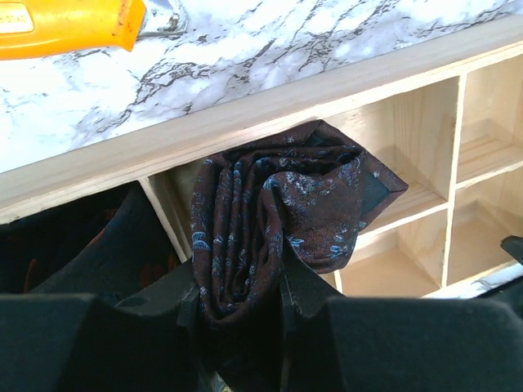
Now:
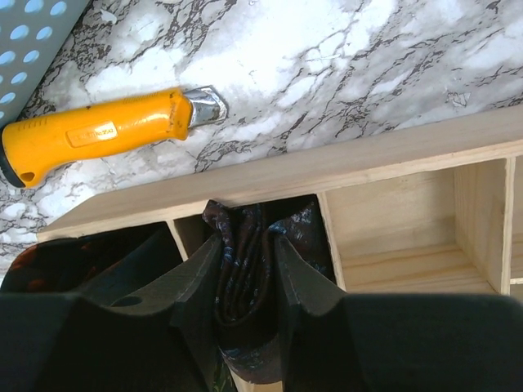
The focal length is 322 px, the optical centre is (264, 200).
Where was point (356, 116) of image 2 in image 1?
[320, 51]
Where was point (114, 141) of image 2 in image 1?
[27, 37]
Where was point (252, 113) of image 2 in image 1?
[216, 32]
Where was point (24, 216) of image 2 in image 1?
out of view
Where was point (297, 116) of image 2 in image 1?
[264, 42]
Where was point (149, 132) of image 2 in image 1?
[86, 32]
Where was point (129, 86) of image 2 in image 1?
out of view
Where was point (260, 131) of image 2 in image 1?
[222, 54]
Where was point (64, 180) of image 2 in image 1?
out of view
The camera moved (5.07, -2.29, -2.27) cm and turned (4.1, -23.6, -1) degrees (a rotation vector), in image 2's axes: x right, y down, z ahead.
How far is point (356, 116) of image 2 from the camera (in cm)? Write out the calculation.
Match in image 1: (320, 51)
Lens distortion: small
Without the rotation = (320, 51) rotated by (-4.1, 23.6, 1) degrees = (475, 57)
Shift in x = 475 - 356 = 119 px
Pixels from centre = 475 - 264 = 211 px
Depth = (focal length * move right - pixels from centre * move ahead) / shift = (322 * 5.07 - 211 * (-2.27)) / 119 = (1632.54 - (-478.97)) / 119 = 2111.51 / 119 = 17.7 cm
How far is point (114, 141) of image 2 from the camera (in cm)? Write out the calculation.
Match in image 1: (27, 37)
Lens distortion: small
Without the rotation = (27, 37) rotated by (-4.1, 23.6, 1) degrees = (197, 88)
Shift in x = 197 - 114 = 83 px
Pixels from centre = 197 - 264 = -67 px
Depth = (focal length * move right - pixels from centre * move ahead) / shift = (322 * 5.07 - (-67) * (-2.27)) / 83 = (1632.54 - 152.09) / 83 = 1480.45 / 83 = 17.8 cm
